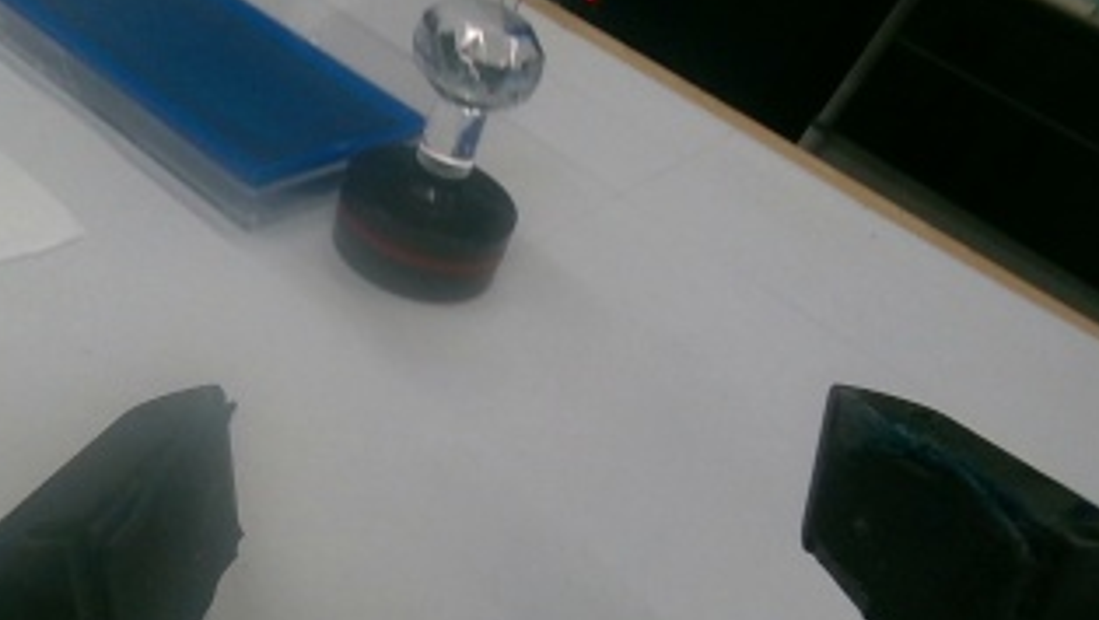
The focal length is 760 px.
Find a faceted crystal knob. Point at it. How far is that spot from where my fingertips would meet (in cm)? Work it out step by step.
Where the fingertips would meet: at (520, 450), depth: about 11.2 cm
Faceted crystal knob: at (481, 54), depth: about 18.7 cm
Ahead = object depth - fingertip depth = 18.7 - 11.2 = 7.5 cm
Right of the fingertips: about -0.4 cm
Down from the fingertips: about -9.3 cm
Total distance = sqrt(ahead^2 + right^2 + down^2) = sqrt(7.5^2 + (-0.4)^2 + (-9.3)^2) = 12.0 cm
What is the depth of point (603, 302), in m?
0.253
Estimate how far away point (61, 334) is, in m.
0.172
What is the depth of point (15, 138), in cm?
21.7
